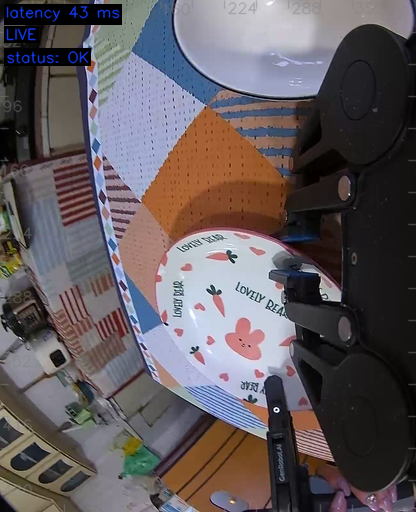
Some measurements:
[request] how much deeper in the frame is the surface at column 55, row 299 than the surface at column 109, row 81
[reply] The depth gap between the surface at column 109, row 81 and the farther surface at column 55, row 299 is 0.664 m.
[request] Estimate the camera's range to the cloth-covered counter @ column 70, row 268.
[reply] The camera's distance to the cloth-covered counter @ column 70, row 268 comes out to 0.900 m.
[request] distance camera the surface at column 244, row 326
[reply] The camera is separated from the surface at column 244, row 326 by 0.219 m.
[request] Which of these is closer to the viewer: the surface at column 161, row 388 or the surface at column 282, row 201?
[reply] Of the surface at column 282, row 201 and the surface at column 161, row 388, the one nearer the lens is the surface at column 282, row 201.
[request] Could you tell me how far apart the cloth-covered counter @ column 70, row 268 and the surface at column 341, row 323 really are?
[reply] A string stretched from the cloth-covered counter @ column 70, row 268 to the surface at column 341, row 323 would measure 1.094 m.
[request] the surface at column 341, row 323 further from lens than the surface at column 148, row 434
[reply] No.
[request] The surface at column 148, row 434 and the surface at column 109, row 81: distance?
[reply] Measured in 3D, the distance from the surface at column 148, row 434 to the surface at column 109, row 81 is 2.348 m.
